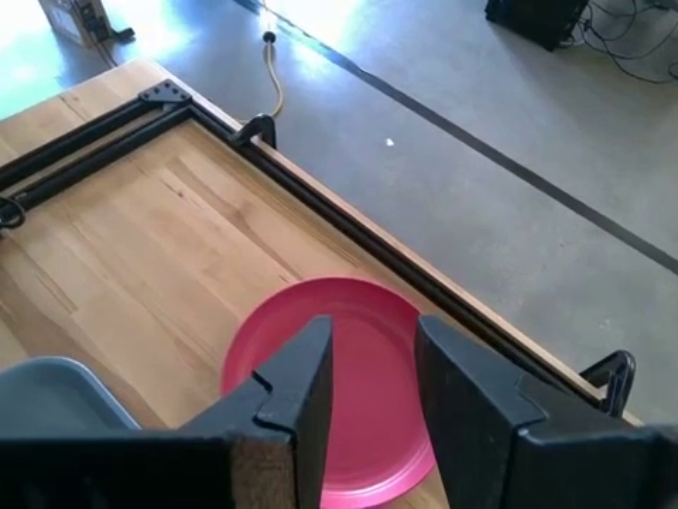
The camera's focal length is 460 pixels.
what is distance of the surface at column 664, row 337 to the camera Close to 62.4 inches.
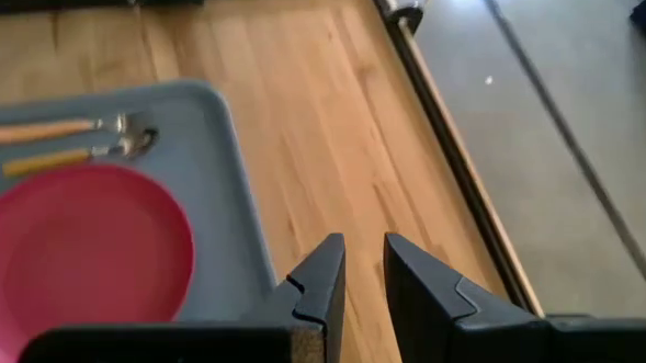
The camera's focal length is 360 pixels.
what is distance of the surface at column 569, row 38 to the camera Close to 81.7 inches.
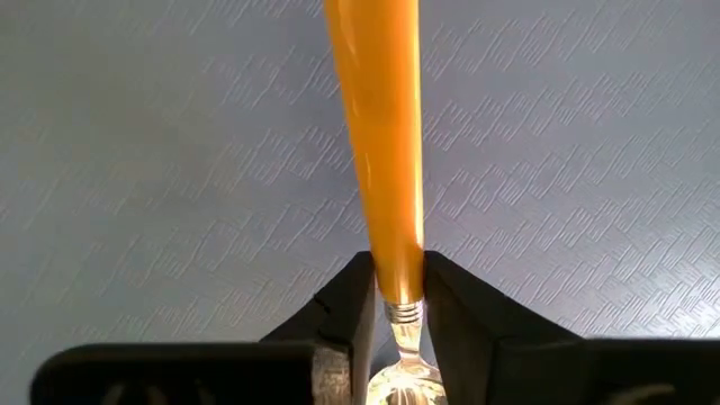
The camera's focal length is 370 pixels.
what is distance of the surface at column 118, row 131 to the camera Close to 4.1 inches.
